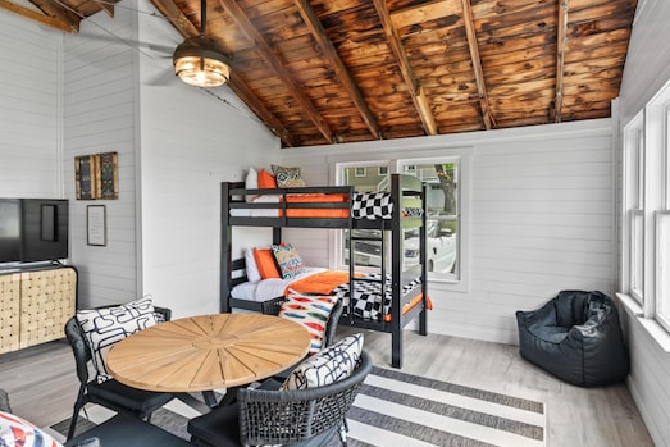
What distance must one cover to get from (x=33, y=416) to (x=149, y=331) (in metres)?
1.28

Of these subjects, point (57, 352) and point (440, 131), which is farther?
point (440, 131)

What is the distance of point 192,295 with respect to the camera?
4110mm

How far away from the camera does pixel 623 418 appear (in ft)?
9.28

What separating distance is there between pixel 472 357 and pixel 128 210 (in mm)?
3555

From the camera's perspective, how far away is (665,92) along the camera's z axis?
242 cm

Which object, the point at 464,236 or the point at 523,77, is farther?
the point at 464,236

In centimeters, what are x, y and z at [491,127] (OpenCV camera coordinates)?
(168, -104, 433)

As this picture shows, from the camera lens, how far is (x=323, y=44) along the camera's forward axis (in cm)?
347

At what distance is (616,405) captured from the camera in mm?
3005

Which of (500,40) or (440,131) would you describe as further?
(440,131)

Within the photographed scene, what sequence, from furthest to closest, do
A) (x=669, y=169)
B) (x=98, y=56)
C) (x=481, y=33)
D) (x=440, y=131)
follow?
(x=440, y=131) → (x=98, y=56) → (x=481, y=33) → (x=669, y=169)

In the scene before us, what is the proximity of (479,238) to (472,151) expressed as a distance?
0.96 m

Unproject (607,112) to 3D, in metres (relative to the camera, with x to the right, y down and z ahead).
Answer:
(2.58, -1.06, 3.84)

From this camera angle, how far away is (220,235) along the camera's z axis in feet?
14.6

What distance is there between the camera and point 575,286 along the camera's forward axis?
158 inches

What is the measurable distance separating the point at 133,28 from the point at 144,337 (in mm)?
2949

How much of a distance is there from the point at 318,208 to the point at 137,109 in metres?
1.91

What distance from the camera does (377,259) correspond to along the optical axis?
502 centimetres

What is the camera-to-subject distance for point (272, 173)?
16.9 ft

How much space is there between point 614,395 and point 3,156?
577 cm

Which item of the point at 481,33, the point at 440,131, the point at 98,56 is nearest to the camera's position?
the point at 481,33

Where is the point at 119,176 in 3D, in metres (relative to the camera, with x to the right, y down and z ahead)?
(-2.08, -0.46, 3.74)
